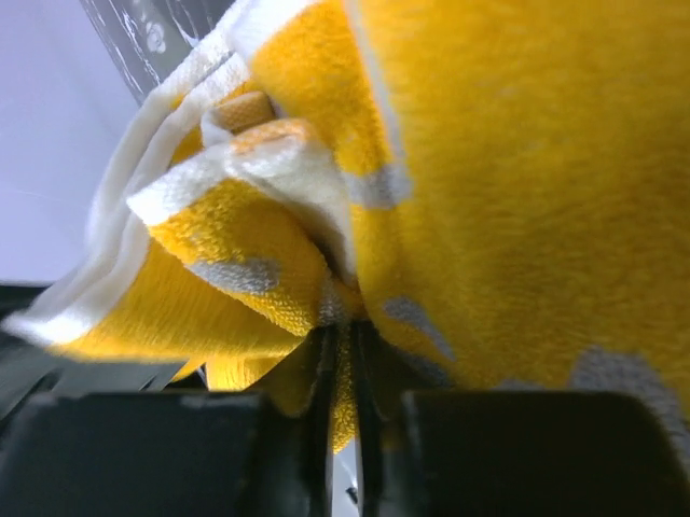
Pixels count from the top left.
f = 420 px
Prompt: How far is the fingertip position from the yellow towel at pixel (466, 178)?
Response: 8.4 centimeters

